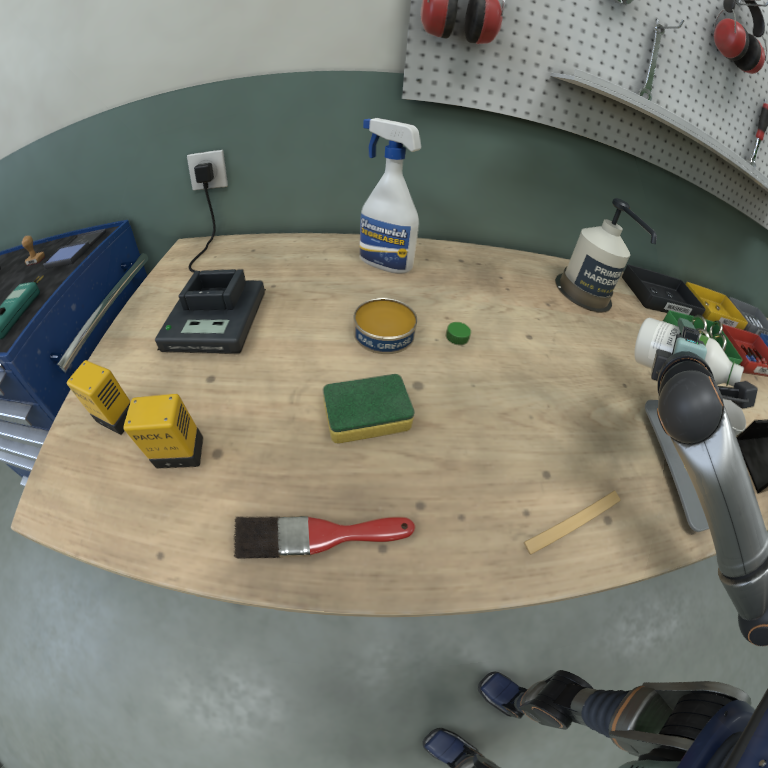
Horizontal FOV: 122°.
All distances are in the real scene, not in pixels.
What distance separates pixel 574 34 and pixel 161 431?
2.834ft

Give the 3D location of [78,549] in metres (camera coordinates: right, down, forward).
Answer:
(-0.345, 0.187, 0.275)

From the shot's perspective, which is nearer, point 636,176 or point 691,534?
point 691,534

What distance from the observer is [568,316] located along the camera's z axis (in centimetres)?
59.9

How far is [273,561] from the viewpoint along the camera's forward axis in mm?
309

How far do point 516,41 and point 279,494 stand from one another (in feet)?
2.559

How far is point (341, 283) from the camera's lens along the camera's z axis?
0.605 m

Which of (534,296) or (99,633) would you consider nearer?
(534,296)

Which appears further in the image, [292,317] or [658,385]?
[292,317]

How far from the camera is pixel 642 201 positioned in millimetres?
616

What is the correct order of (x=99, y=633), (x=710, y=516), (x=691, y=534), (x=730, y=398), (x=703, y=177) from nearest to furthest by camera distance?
(x=710, y=516) < (x=730, y=398) < (x=691, y=534) < (x=703, y=177) < (x=99, y=633)

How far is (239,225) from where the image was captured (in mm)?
708

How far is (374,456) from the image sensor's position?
39.5cm

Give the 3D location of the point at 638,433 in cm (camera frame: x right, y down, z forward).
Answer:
(37.2, 7.2, 43.5)

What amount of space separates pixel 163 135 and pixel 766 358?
157.3 centimetres

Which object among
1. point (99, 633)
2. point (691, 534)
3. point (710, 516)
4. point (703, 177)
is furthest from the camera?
point (99, 633)

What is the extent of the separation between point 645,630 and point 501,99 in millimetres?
1738

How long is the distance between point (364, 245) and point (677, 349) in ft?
1.715

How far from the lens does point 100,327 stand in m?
0.619

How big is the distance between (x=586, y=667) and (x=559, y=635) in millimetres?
182

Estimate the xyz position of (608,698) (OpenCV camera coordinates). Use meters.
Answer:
(0.390, 0.546, 0.369)

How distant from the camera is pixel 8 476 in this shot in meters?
1.081

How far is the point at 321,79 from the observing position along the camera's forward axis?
480 mm
